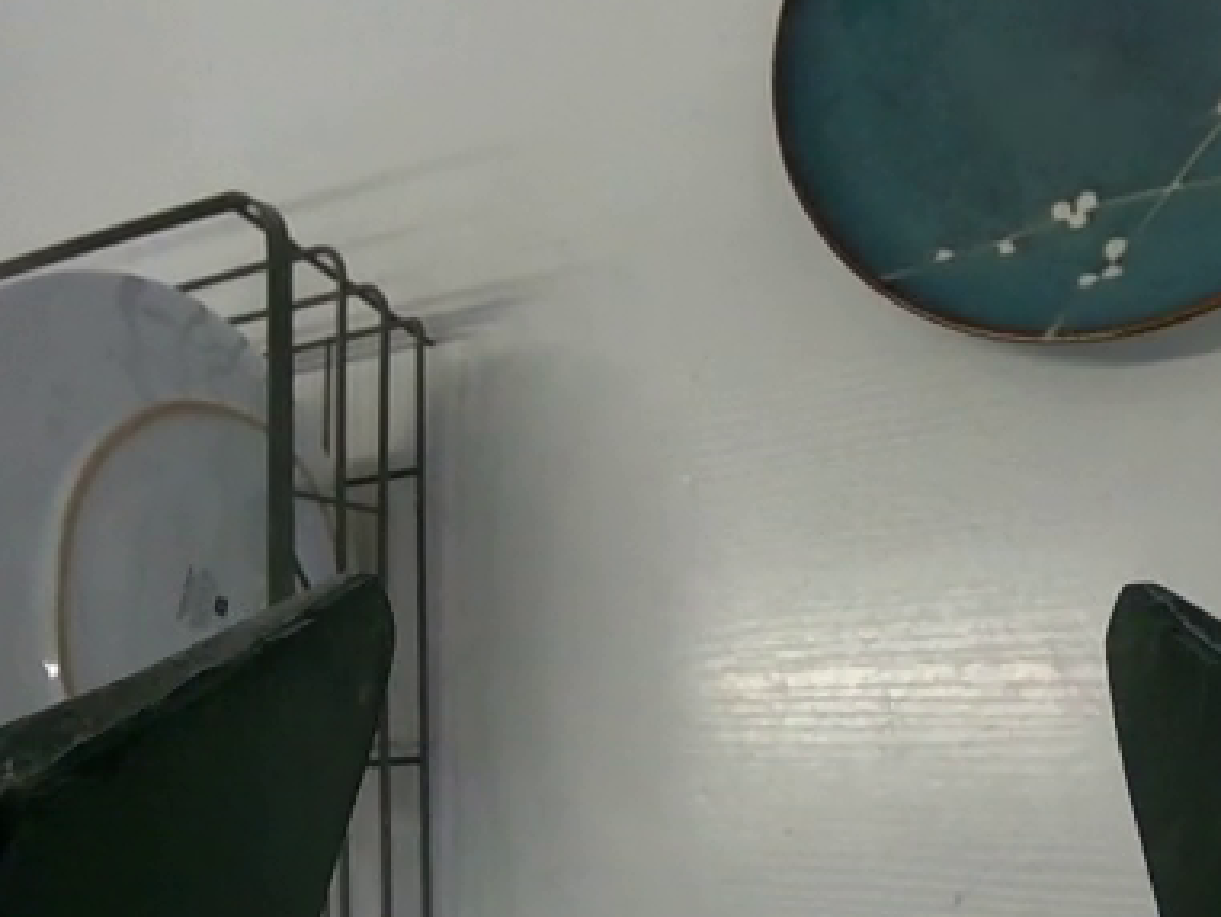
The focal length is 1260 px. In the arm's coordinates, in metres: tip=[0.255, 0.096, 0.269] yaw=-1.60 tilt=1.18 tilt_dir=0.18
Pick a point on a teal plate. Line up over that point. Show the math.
Teal plate: at (1123, 11)
Spot straight below the gripper: (1163, 712)
Gap right in the picture ≈ 0.004 m
Gap up in the picture ≈ 0.225 m
Picture right, in the arm's axes = (cos(yaw), sin(yaw)) = (cos(-1.60), sin(-1.60)) = (-0.029, -1.000)
Picture up, in the arm's axes = (-sin(yaw), cos(yaw)) = (1.000, -0.029)
Move = gap right × picture right + gap up × picture up = 0.004 × (-0.029, -1.000) + 0.225 × (1.000, -0.029) = (0.225, -0.011) m
Goal = tip + move = (0.255, 0.096) + (0.225, -0.011) = (0.480, 0.085) m
Distance to move = √(0.225² + (-0.011)²) = 0.225 m
Already lined up (within 0.02 m)? 0.225 ≥ 0.02, so no
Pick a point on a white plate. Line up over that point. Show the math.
White plate: at (40, 521)
Spot straight below the gripper: (1163, 712)
Gap right in the picture ≈ -0.257 m
Gap up in the picture ≈ 0.046 m
Picture right, in the arm's axes = (cos(yaw), sin(yaw)) = (cos(-1.60), sin(-1.60)) = (-0.029, -1.000)
Picture up, in the arm's axes = (-sin(yaw), cos(yaw)) = (1.000, -0.029)
Move = gap right × picture right + gap up × picture up = -0.257 × (-0.029, -1.000) + 0.046 × (1.000, -0.029) = (0.053, 0.256) m
Goal = tip + move = (0.255, 0.096) + (0.053, 0.256) = (0.308, 0.352) m
Distance to move = √(0.053² + 0.256²) = 0.261 m
Already lined up (within 0.02 m)? 0.261 ≥ 0.02, so no
